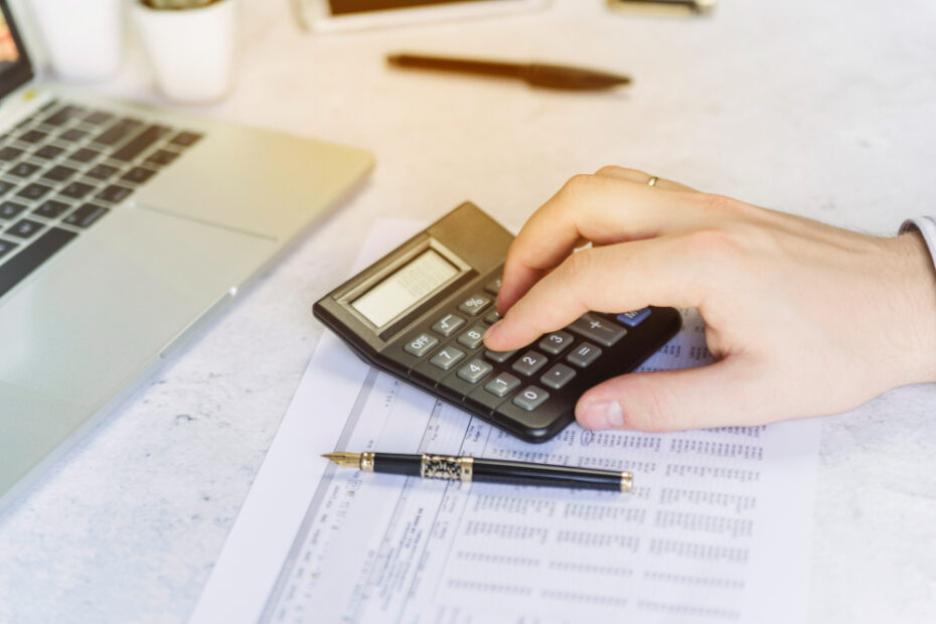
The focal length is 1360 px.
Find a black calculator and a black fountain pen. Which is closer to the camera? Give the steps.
Black calculator: pixel (454, 318), depth: about 55.3 cm
Black fountain pen: pixel (482, 471), depth: about 50.1 cm
Compare the depths: 50.1 < 55.3
Closer: black fountain pen
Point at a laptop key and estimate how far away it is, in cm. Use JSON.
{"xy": [140, 143], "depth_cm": 67.2}
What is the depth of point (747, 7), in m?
0.789
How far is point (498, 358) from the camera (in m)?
0.533
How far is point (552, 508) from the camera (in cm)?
49.5
